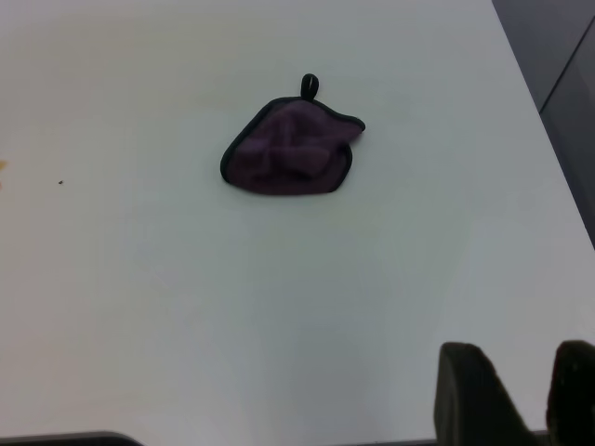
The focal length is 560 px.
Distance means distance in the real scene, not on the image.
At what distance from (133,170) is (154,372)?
8.71 inches

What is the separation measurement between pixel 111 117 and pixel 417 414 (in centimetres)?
44.5

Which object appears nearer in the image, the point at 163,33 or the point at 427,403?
the point at 427,403

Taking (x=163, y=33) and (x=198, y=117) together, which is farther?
(x=163, y=33)

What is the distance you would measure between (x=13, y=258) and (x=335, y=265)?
304mm

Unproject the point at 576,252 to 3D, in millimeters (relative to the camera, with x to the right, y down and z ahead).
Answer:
(278, 24, 559)

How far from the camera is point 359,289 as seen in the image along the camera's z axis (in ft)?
1.74

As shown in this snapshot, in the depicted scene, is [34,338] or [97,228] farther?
[97,228]

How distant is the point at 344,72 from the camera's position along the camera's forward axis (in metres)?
0.69

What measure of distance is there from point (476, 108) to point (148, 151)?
375 mm

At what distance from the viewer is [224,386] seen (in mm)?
478

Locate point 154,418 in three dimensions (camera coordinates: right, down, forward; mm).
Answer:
(-112, 156, 464)

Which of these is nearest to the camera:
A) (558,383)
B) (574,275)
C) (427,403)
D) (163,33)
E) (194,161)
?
(558,383)

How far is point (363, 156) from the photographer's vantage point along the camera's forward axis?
61.5 centimetres

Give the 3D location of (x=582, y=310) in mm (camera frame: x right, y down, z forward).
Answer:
(266, 76, 524)

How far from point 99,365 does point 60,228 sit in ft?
0.49

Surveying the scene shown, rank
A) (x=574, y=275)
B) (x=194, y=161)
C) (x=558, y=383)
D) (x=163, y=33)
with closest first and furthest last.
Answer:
(x=558, y=383), (x=574, y=275), (x=194, y=161), (x=163, y=33)

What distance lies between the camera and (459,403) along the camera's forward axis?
97 mm

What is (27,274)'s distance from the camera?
1.738 ft

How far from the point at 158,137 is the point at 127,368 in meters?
0.26

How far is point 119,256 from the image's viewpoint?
54.2 cm

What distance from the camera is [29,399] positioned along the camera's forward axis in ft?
1.54

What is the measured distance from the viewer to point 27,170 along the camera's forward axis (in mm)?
593
